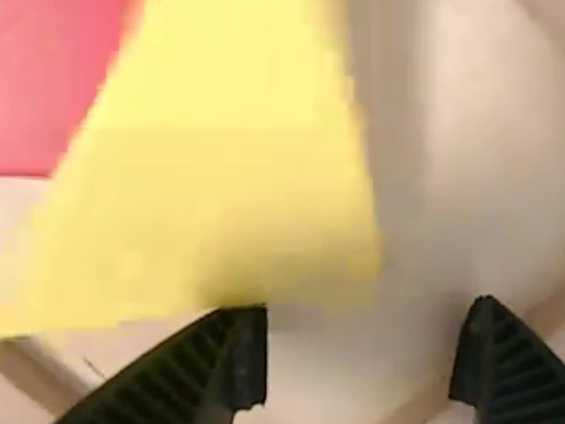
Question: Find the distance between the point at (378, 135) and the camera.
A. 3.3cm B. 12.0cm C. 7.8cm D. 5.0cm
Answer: B.

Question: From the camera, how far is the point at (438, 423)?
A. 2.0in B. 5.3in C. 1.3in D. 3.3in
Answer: B.

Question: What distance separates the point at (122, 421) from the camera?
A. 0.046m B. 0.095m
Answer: B.

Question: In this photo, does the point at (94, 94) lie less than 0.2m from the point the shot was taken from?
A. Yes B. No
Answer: A.

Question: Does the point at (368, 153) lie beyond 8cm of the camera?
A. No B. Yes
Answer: B.

